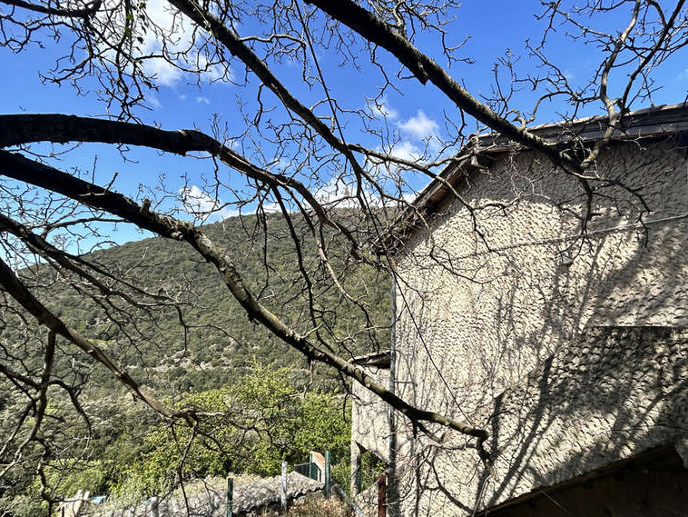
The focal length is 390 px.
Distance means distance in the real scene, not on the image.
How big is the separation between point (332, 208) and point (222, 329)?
1.67 meters

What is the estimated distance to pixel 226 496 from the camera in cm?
1119

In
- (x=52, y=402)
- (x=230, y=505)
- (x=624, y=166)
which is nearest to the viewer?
(x=52, y=402)

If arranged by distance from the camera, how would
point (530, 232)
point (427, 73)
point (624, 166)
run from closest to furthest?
point (427, 73)
point (624, 166)
point (530, 232)

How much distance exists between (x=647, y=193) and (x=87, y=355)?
653 centimetres

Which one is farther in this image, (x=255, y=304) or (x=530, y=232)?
(x=530, y=232)

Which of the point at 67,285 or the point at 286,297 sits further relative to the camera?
the point at 286,297

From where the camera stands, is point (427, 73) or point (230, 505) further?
point (230, 505)

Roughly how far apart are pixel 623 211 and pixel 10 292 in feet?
21.3

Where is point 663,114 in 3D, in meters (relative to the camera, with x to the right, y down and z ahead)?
(3.81, -1.71, 4.38)

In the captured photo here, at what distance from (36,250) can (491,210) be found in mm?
6547

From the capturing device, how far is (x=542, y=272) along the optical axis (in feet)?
19.7

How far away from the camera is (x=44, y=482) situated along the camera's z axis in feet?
11.1

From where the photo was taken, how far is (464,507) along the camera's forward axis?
573 centimetres

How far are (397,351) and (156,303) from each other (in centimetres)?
608

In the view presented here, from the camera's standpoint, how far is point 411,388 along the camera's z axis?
864 cm

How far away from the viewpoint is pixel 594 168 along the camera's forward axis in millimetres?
4103

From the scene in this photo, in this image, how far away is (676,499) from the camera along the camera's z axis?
14.0 feet

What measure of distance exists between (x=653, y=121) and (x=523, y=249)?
2571mm

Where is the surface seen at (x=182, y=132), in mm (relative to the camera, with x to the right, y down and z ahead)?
(-1100, -867, 3029)

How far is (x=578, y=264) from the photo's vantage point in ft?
17.8

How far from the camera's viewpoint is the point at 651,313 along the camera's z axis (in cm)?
440

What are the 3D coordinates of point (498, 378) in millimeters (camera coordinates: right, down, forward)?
(2764, 2129, 6449)
